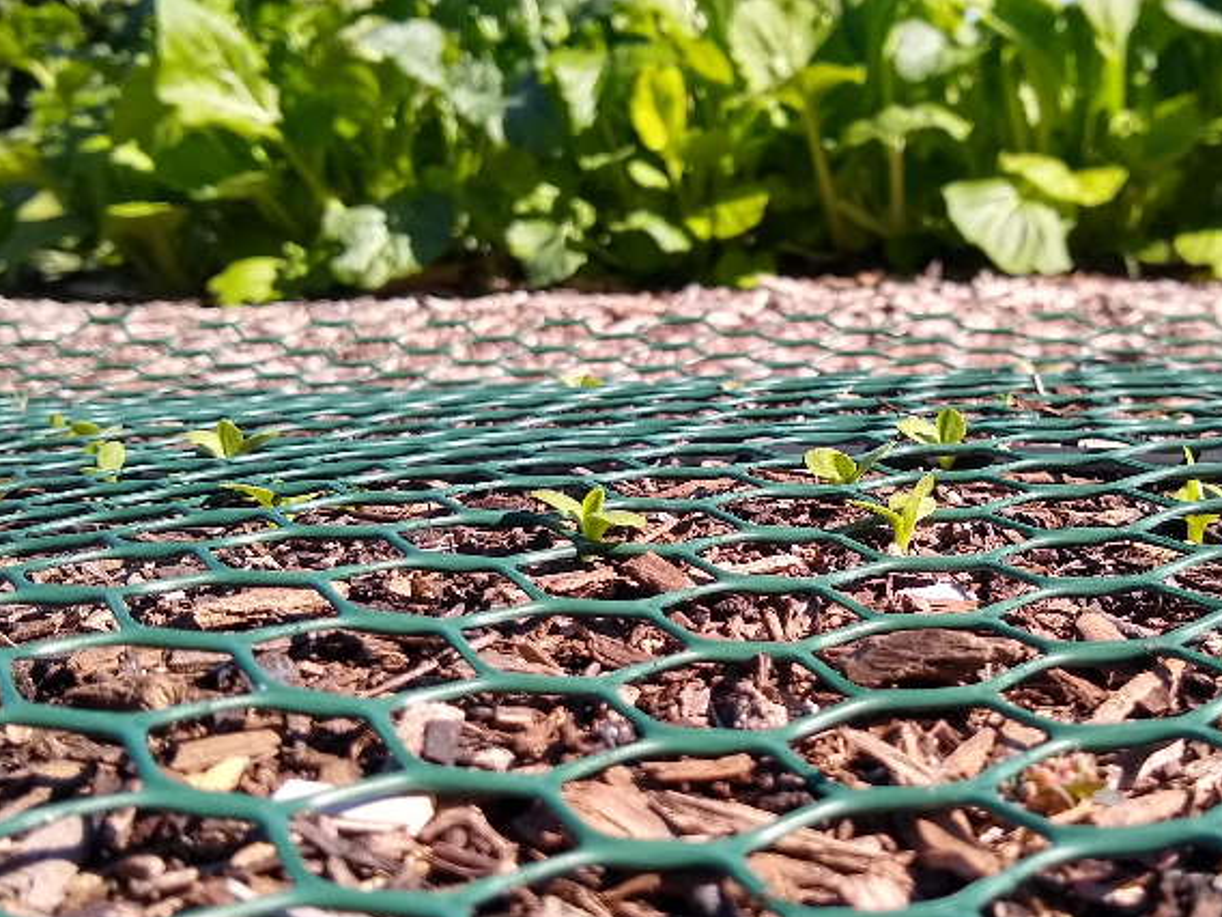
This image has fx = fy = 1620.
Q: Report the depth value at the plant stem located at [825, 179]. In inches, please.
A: approx. 50.5 inches
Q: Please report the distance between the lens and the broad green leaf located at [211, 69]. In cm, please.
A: approx. 122.3 centimeters
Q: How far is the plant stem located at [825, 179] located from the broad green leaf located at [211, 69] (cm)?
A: approx. 47.3 centimeters
